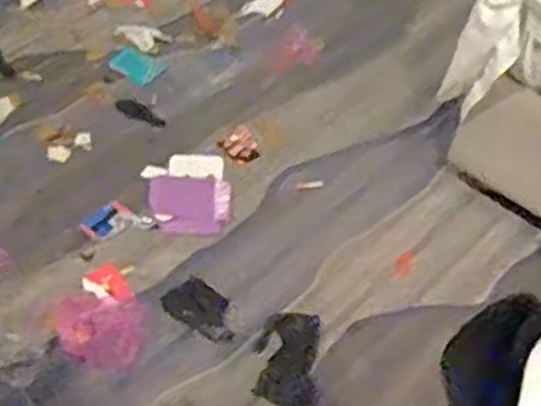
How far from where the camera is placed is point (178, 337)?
117.8 cm

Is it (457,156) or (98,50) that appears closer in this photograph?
(457,156)

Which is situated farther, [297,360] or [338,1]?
[338,1]

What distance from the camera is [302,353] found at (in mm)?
1170

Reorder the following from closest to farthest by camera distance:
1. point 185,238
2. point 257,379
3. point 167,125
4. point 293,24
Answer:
point 257,379
point 185,238
point 167,125
point 293,24

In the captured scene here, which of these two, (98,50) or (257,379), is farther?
(98,50)

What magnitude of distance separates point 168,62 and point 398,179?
53.4cm

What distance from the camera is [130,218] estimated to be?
130.2 cm

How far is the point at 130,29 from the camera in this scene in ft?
5.386

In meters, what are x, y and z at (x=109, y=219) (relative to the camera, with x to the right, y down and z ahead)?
(-0.277, 0.028, 1.292)

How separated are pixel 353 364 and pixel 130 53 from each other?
80.4 cm

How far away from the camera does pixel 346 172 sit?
1422 millimetres

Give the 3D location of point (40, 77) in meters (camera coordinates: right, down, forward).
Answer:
(-0.472, -0.258, 1.529)

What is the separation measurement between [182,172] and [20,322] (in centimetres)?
41.3

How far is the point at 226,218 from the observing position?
1.351 m

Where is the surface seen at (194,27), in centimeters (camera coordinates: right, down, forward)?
(-16.8, -38.7, 167.2)

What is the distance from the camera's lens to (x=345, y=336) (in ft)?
3.905

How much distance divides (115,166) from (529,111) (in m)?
0.717

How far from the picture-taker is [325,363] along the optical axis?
1.165 meters

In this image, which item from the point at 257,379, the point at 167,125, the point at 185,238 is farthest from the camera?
the point at 167,125

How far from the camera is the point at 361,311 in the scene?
1.220m

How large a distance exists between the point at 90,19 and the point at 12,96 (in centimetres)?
29.3

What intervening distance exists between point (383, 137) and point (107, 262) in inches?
23.31
